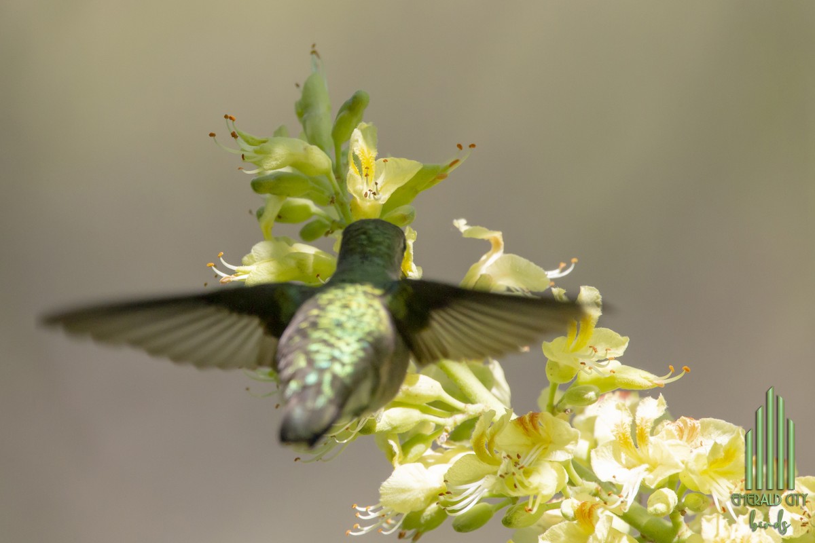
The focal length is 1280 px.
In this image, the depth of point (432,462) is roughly 282 mm.
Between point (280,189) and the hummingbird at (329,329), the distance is 46 mm.
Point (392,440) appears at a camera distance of 276 mm.
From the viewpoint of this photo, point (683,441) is 262 mm away.
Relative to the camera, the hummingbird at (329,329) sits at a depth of 247 mm.
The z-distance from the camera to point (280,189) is 280 mm.
